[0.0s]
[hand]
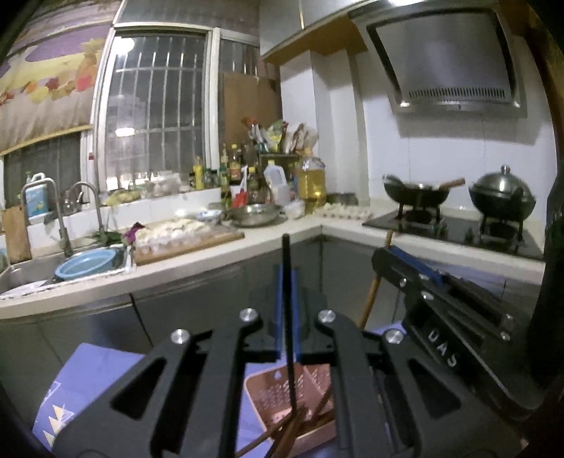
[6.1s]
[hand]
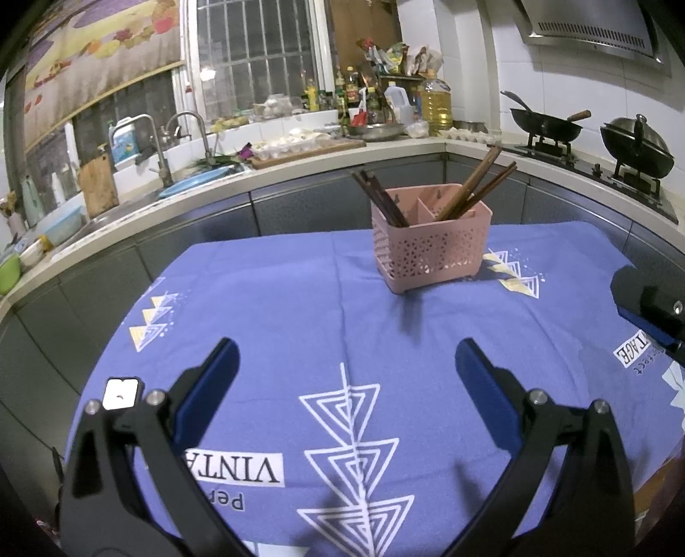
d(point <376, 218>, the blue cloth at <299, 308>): 16.3 cm
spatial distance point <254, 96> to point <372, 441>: 152.5 cm
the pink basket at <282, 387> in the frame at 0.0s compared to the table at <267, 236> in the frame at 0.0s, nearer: the pink basket
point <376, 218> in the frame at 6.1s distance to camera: 36.0 cm
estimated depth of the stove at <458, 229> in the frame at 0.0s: 64.9 cm
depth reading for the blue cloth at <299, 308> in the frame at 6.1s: 35.9 cm
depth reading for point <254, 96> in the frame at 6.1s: 113.2 cm
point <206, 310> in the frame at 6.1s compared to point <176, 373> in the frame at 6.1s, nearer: point <176, 373> in the frame at 6.1s
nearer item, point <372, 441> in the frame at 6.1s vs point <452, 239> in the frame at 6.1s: point <372, 441> in the frame at 6.1s
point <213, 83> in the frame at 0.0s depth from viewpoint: 107.2 cm
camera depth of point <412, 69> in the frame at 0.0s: 68.0 cm
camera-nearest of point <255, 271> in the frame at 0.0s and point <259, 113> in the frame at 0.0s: point <255, 271> in the frame at 0.0s
